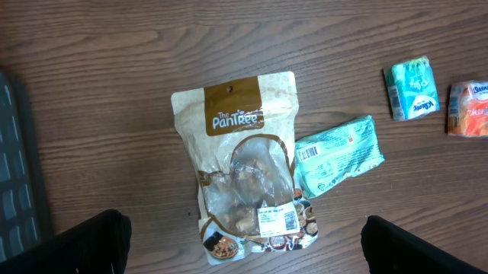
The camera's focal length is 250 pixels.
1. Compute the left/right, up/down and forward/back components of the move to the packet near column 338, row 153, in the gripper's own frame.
Right: 12.1 cm, down: 8.7 cm, forward: 20.8 cm.
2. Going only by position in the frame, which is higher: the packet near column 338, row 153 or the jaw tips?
The packet near column 338, row 153.
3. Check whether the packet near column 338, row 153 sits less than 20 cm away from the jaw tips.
No.
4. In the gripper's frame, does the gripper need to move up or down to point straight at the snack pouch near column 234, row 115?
Down.
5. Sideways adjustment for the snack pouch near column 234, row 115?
Left: 1.2 cm.
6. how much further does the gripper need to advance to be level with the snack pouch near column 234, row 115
20.2 cm.
